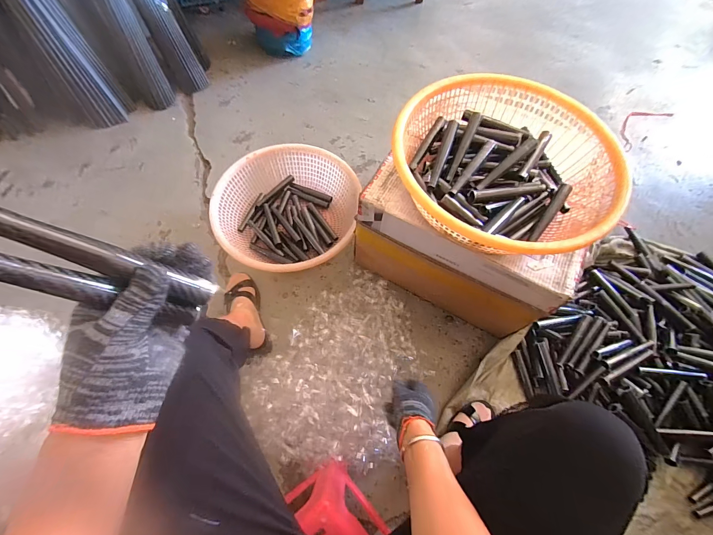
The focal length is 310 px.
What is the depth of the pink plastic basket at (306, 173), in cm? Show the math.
Edges: (208, 208), (358, 208)
Actual span: about 43.9 cm
Apparent span = 358 - 208 = 150 px
Distance from the camera = focal length * actual span / apparent span = 310 * 43.9 / 150 = 90.7 cm
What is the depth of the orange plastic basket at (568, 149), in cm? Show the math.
Edges: (393, 165), (629, 165)
Actual span: about 44.8 cm
Apparent span = 629 - 393 = 236 px
Distance from the camera = focal length * actual span / apparent span = 310 * 44.8 / 236 = 58.8 cm
